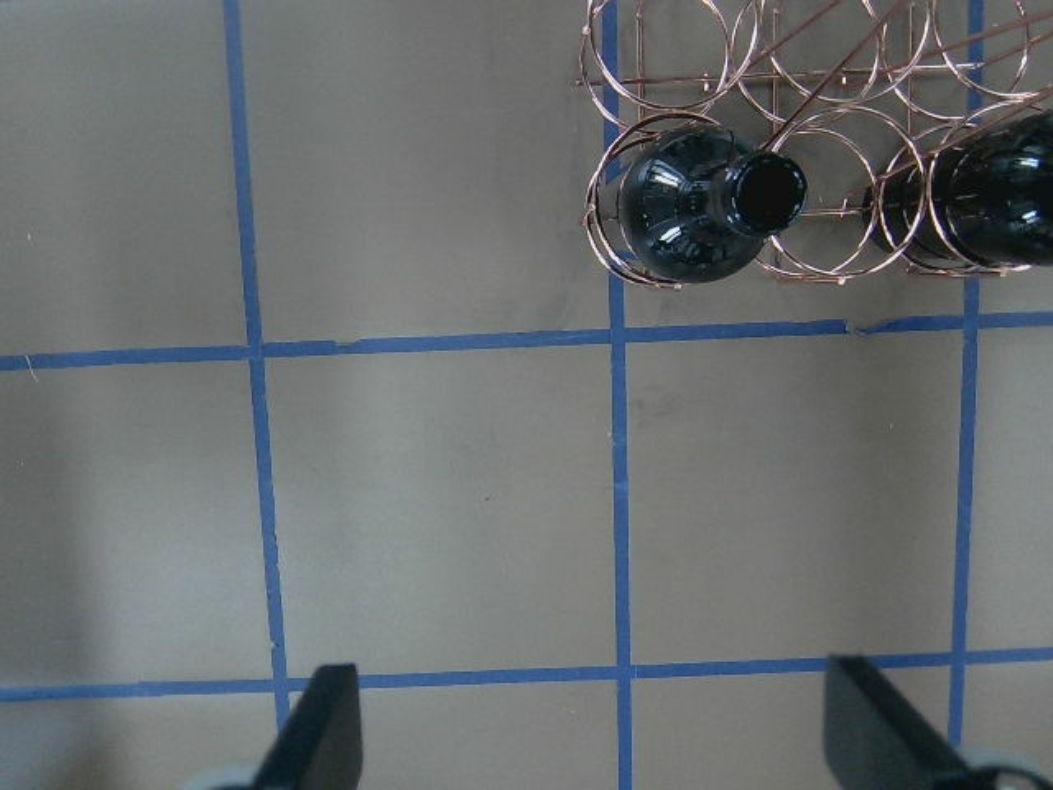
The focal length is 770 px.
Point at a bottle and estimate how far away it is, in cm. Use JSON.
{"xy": [700, 198], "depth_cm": 31.1}
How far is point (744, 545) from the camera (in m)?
0.535
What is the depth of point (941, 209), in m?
0.397
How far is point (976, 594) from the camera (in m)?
0.539
